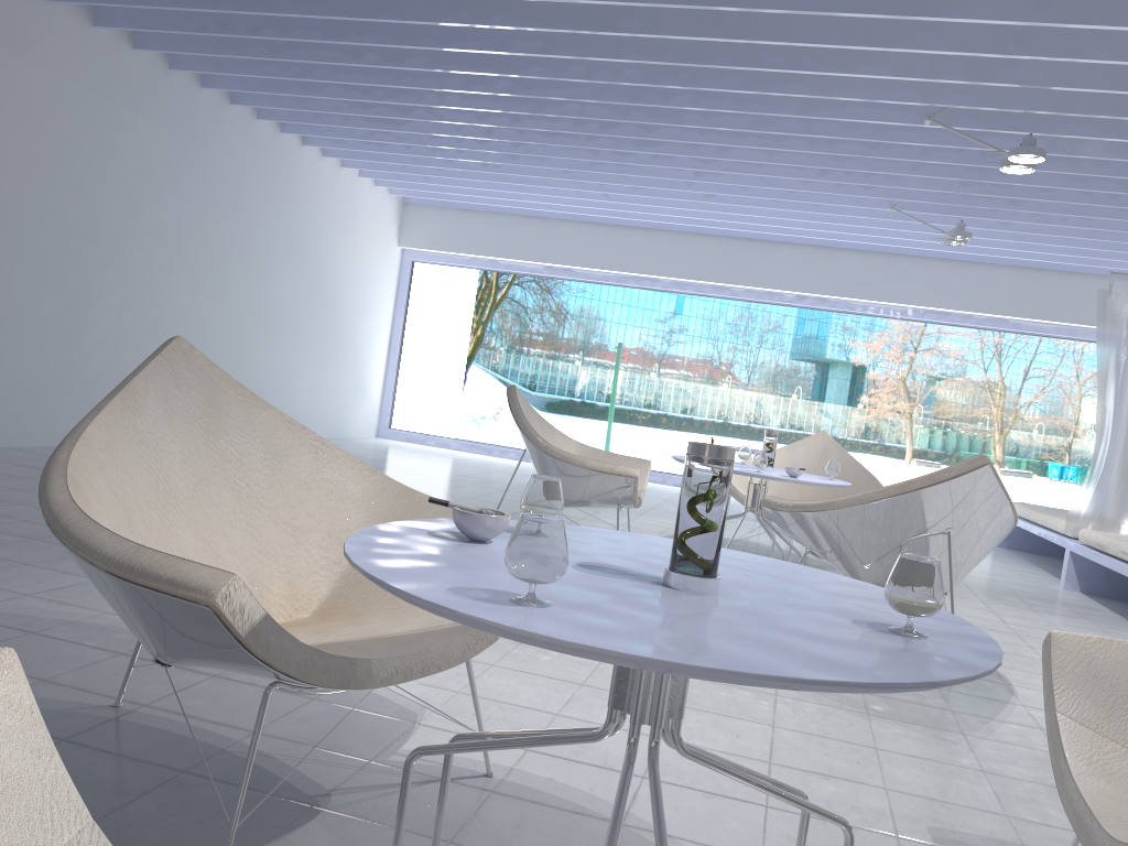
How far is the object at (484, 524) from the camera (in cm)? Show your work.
Endpoints: (452, 518), (508, 524)
True size ≈ 7.9 cm
Size in the image = √((508 - 452)² + (524 - 518)²) = 56 px
Focal length ≈ 980 px
Distance = focal length × true size / size in the image = 980 × 7.9 / 56 = 138.2 cm
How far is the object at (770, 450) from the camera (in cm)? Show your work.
Endpoints: (771, 429), (766, 467)
True size ≈ 18.0 cm
Size in the image = √((771 - 766)² + (467 - 429)²) = 38 px
Distance = focal length × true size / size in the image = 980 × 18.0 / 38 = 464.2 cm
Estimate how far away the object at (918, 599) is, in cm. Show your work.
Endpoints: (913, 553), (913, 637)
True size ≈ 10.0 cm
Size in the image = 637 - 553 = 84 px
Distance = focal length × true size / size in the image = 980 × 10.0 / 84 = 116.7 cm
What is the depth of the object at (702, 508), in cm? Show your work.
Endpoints: (711, 443), (689, 591)
True size ≈ 19.2 cm
Size in the image = √((711 - 689)² + (591 - 443)²) = 150 px
Distance = focal length × true size / size in the image = 980 × 19.2 / 150 = 125.4 cm
